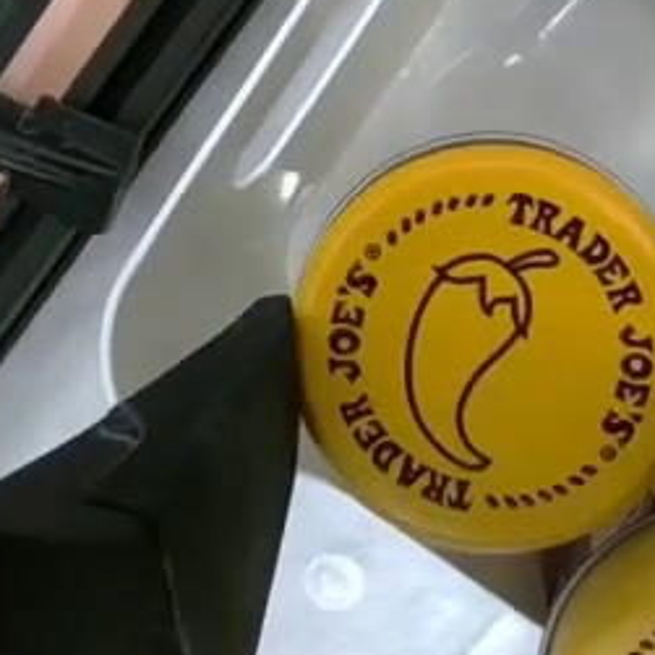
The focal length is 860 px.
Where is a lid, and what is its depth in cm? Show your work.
Position in the image: (497, 317)
Edges: (497, 142), (497, 549)
Size in the image = 549 - 142 = 407 px
True size ≈ 4.7 cm
Distance from the camera = focal length * true size / size in the image = 860 * 4.7 / 407 = 9.9 cm
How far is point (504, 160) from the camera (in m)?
0.098
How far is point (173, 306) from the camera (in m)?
0.149
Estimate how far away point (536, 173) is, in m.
0.098
